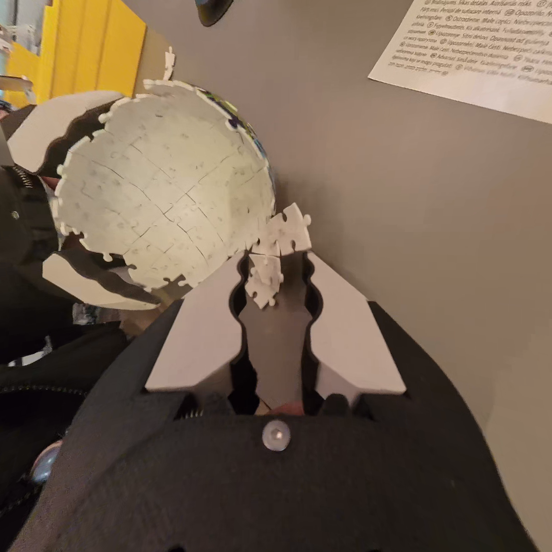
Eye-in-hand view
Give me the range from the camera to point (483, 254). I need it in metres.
Somewhere near 0.105 metres.
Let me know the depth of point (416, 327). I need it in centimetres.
12.0 centimetres or so.
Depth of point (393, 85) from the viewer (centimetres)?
That's 13.3 centimetres.
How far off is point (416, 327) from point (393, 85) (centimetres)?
13.6 centimetres
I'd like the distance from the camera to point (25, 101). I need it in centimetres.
Roughly 117.0 centimetres.
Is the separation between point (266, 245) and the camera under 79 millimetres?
No
